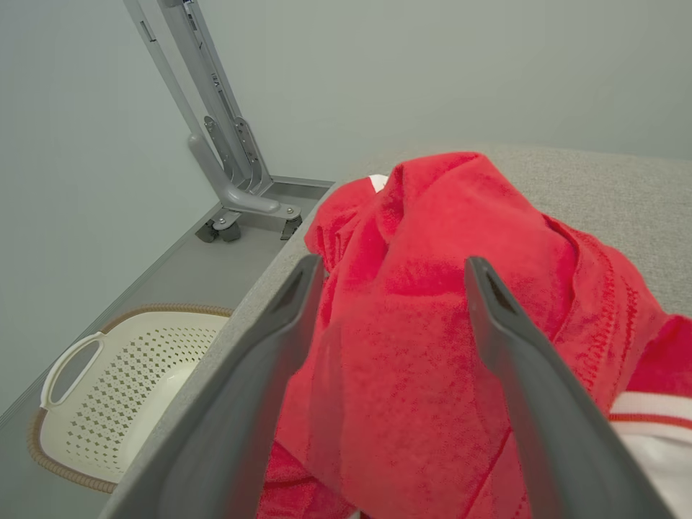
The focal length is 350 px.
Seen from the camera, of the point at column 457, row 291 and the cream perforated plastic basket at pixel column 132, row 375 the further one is the cream perforated plastic basket at pixel column 132, row 375.
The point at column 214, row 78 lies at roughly 77.0 cm from the camera.
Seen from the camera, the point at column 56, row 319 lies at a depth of 63.2 cm.
